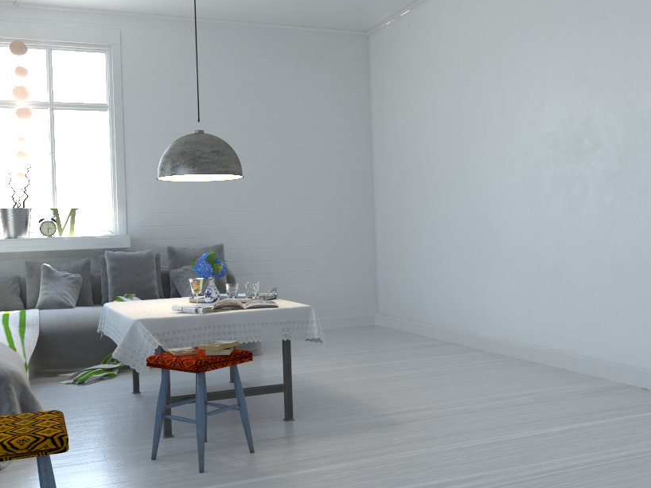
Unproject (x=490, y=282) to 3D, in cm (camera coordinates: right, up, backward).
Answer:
(157, -36, -674)

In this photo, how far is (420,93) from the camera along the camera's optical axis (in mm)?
7765

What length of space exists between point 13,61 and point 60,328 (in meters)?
3.05

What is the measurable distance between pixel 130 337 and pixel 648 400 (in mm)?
3380

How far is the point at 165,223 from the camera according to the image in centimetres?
790

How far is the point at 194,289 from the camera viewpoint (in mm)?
4480

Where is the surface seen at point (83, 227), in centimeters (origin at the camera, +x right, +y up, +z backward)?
(-263, 18, -763)

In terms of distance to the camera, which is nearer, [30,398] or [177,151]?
[30,398]

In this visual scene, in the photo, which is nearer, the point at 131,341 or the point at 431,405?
the point at 131,341

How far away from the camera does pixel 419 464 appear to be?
3583 mm

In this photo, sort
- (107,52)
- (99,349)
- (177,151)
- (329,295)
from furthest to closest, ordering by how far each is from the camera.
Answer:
(329,295), (107,52), (99,349), (177,151)

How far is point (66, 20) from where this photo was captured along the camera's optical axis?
748 centimetres

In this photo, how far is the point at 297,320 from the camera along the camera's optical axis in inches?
176

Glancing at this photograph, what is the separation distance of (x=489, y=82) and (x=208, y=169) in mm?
3240

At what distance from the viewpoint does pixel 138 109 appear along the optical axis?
25.5 ft

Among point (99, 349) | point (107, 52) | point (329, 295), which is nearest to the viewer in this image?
point (99, 349)

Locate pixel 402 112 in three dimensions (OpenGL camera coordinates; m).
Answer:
(0.89, 1.52, -8.16)

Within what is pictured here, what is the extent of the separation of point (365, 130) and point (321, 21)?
145 centimetres

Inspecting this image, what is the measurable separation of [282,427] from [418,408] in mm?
951

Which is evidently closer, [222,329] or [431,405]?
[222,329]

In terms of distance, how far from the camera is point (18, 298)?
6838 mm

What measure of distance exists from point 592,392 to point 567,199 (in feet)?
5.23

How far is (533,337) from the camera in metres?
6.20
